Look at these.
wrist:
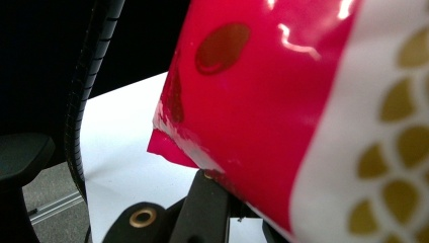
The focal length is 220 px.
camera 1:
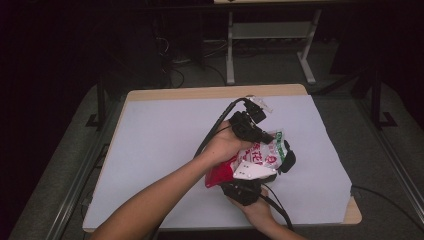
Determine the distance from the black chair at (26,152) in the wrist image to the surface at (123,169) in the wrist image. about 12.5 cm
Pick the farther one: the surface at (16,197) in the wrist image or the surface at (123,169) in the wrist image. the surface at (16,197) in the wrist image
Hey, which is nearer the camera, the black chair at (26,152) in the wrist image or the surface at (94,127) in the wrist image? the black chair at (26,152) in the wrist image
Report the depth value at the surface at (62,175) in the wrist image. about 123.1 cm
